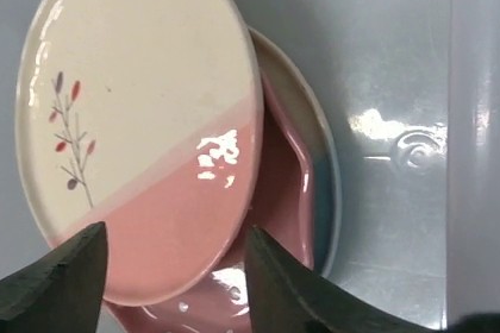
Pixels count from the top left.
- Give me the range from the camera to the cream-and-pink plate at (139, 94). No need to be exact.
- roughly 257 mm
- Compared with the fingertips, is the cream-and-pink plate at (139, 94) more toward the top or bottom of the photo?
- top
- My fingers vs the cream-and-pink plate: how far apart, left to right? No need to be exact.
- 23 mm left
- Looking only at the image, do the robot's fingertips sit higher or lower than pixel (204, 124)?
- lower
